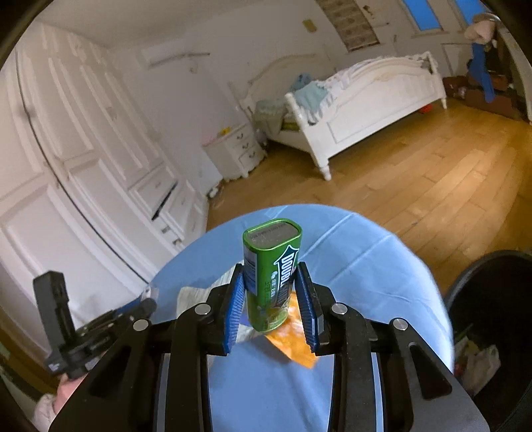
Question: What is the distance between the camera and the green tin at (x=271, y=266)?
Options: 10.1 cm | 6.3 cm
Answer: 10.1 cm

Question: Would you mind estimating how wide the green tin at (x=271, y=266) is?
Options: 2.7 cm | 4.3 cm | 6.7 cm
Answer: 2.7 cm

